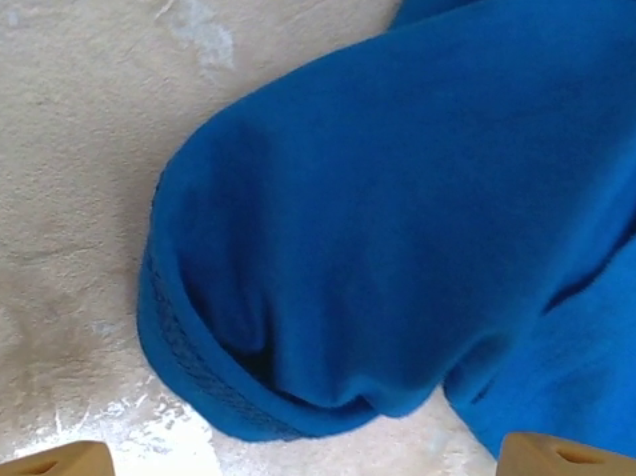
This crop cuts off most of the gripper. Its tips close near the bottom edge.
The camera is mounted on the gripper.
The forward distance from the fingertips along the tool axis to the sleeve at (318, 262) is 3.3 centimeters.
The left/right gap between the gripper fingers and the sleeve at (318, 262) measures 0.3 centimeters to the right.
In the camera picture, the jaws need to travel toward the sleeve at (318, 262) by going up.
